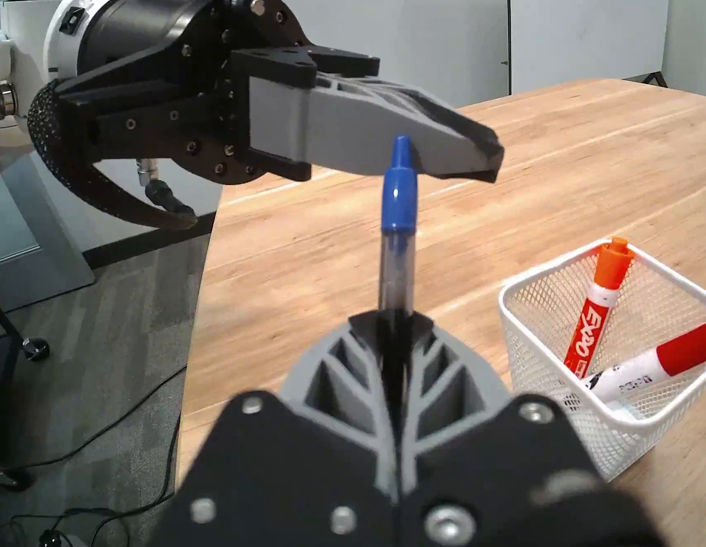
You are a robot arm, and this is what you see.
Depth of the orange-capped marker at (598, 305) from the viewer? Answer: approx. 8.7 inches
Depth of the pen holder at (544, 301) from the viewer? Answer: approx. 8.9 inches
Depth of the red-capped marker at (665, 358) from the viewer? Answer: approx. 7.2 inches
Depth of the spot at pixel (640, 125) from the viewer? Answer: approx. 23.4 inches
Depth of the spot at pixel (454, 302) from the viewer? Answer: approx. 14.4 inches
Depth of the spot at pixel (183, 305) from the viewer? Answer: approx. 64.8 inches
